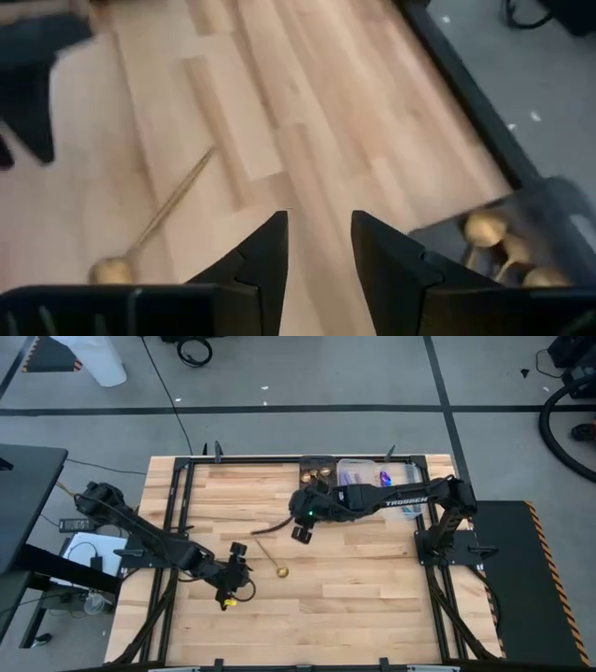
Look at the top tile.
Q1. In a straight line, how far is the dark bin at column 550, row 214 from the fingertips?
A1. 0.297 meters

